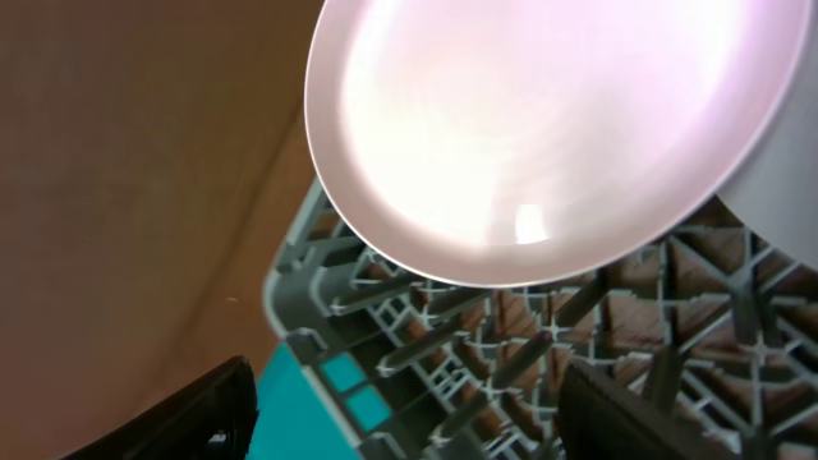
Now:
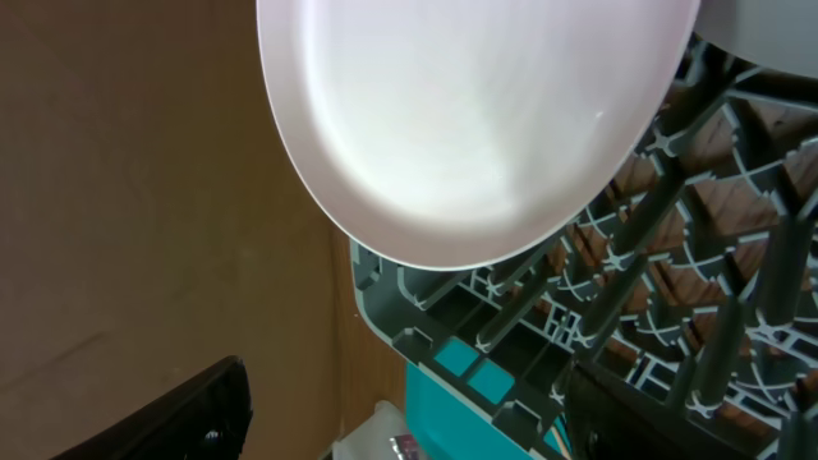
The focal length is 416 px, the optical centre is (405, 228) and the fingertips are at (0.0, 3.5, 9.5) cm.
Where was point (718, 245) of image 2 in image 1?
[610, 352]
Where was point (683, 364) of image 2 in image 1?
[541, 446]
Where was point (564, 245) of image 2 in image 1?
[484, 307]
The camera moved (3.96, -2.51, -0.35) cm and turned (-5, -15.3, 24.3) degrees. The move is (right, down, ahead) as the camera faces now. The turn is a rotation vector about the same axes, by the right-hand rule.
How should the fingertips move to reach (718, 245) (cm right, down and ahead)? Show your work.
In image 1: (610, 352)
Lens distortion: small
With the camera's turn undone = (610, 352) rotated by (5, 15.3, -24.3) degrees = (801, 197)
Shift in x = 801 - 718 = 83 px
Pixels from centre = 801 - 405 = 396 px
Depth = (focal length * move right - pixels from centre * move ahead) / shift = (416 * 3.96 - 396 * (-0.35)) / 83 = (1647.36 - (-138.6)) / 83 = 1785.96 / 83 = 21.5 cm
Right of the camera ≈ 16.4 cm
Down from the camera ≈ 0.9 cm
Offset = (right, down, depth) - fingertips = (16.4, 0.9, 21.5) - (0.0, 3.5, 9.5) = (16.4, -2.6, 12.0) cm
Between the fingers? no
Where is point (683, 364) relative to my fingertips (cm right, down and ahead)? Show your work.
In image 1: (541, 446)
Lens distortion: small
With the camera's turn undone = (541, 446) rotated by (5, 15.3, -24.3) degrees = (754, 326)
Shift in x = 754 - 683 = 71 px
Pixels from centre = 754 - 405 = 349 px
Depth = (focal length * move right - pixels from centre * move ahead) / shift = (416 * 3.96 - 349 * (-0.35)) / 71 = (1647.36 - (-122.15)) / 71 = 1769.51 / 71 = 24.9 cm
Right of the camera ≈ 16.8 cm
Down from the camera ≈ 8.3 cm
Offset = (right, down, depth) - fingertips = (16.8, 8.3, 24.9) - (0.0, 3.5, 9.5) = (16.8, 4.8, 15.4) cm
Between the fingers? no
